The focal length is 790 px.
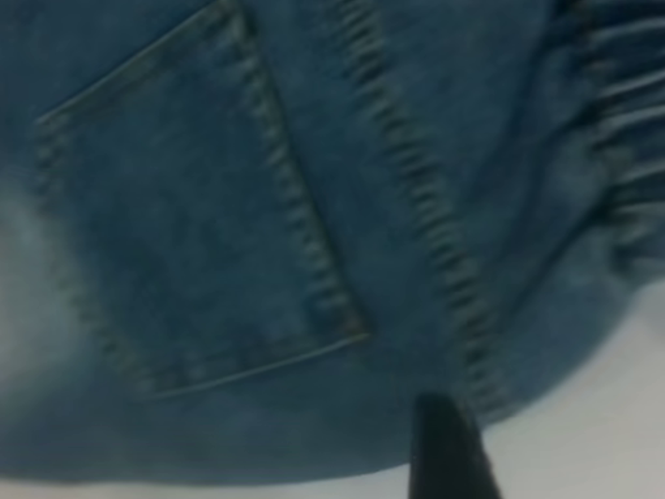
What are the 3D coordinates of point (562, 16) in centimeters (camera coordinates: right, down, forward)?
(5.9, -6.1, 20.9)

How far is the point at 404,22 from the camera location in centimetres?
22.8

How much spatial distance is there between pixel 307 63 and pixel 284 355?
0.334ft

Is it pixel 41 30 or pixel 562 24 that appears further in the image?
pixel 41 30

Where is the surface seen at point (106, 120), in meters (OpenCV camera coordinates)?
(-0.084, -0.048, 0.291)

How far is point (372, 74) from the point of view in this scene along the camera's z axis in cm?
23.7

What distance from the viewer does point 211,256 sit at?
0.28 metres

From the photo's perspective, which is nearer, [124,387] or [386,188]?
[386,188]

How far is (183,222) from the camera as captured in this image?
0.29m

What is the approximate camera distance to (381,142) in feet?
0.79

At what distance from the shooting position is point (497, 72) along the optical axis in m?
0.22

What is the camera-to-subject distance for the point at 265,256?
27.1cm

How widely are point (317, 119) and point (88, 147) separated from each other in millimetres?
102

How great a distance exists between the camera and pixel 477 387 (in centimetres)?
24.7

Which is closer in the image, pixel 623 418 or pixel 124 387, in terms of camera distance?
pixel 623 418

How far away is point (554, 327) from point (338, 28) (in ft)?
0.36

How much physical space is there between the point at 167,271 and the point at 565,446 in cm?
15.1

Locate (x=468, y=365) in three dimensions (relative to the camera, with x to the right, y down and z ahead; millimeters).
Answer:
(41, 35, 246)

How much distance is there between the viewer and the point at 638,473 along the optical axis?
9.13 inches
